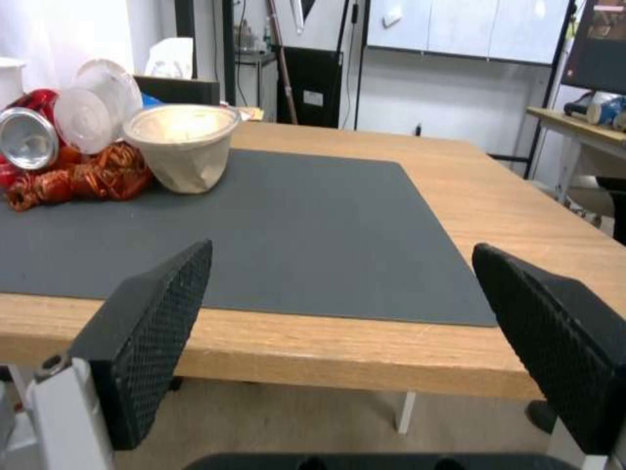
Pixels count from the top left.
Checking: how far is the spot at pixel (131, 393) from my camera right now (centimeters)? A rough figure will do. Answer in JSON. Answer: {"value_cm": 7}
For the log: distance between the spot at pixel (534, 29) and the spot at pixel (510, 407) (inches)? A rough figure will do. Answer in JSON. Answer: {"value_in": 87}
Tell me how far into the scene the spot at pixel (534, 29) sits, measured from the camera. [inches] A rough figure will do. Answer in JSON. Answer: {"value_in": 93}
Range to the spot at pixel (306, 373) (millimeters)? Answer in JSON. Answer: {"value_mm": 236}
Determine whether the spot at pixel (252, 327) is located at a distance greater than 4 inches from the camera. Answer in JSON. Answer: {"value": true}
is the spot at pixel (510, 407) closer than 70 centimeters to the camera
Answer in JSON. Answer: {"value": false}
